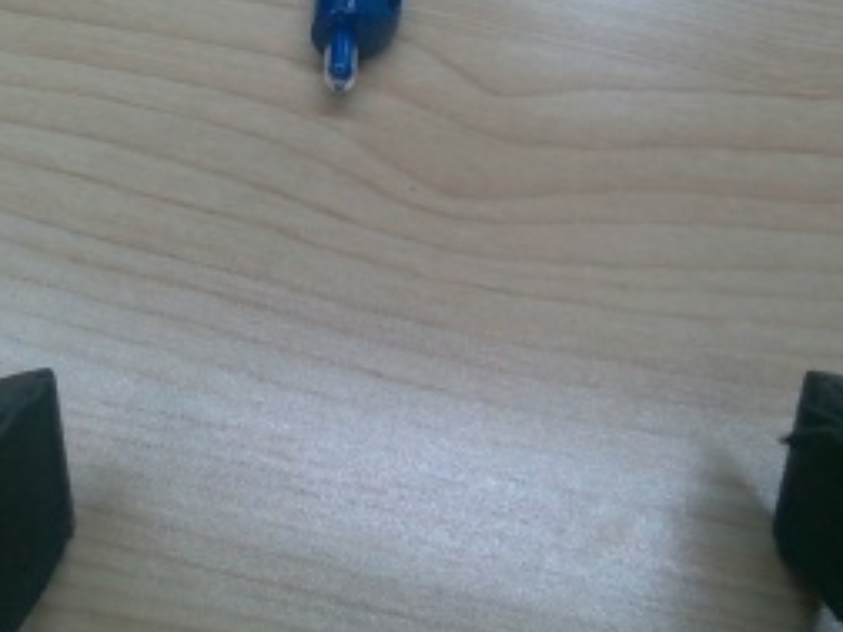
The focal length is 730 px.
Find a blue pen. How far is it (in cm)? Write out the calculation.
Pixel: (339, 25)
Edge pixels: (316, 23), (396, 23)
Apparent size = 396 - 316 = 80 px
True size ≈ 1.4 cm
Depth = focal length × true size / apparent size = 730 × 1.4 / 80 = 12.8 cm
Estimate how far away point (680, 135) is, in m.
0.129
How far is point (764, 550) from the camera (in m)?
0.097
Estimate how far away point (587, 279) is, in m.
0.115
